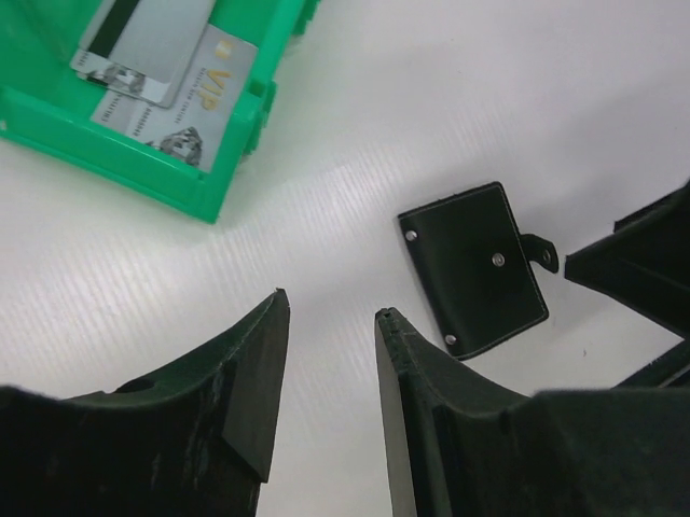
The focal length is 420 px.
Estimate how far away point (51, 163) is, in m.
0.23
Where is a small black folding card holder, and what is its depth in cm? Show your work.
Location: (470, 253)
Endpoints: (459, 194), (515, 334)
Span in the image = sqrt((515 - 459)^2 + (334 - 194)^2) = 151 px
Actual span: about 10.3 cm
Distance = focal length * actual span / span in the image = 420 * 10.3 / 151 = 28.6 cm
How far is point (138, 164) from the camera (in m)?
0.20
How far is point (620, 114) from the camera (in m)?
0.35
